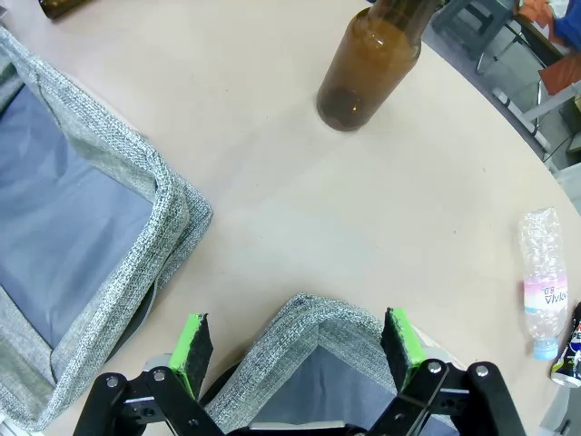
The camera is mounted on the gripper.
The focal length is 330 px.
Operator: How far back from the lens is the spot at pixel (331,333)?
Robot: I'd say 249mm.
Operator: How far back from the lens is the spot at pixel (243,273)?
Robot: I'd say 263mm.
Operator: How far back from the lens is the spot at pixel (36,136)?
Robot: I'd say 243mm.
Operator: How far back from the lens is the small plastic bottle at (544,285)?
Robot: I'd say 266mm.
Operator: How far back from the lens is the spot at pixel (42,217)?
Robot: I'd say 236mm.
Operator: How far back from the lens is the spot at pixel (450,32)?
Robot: I'd say 1404mm.
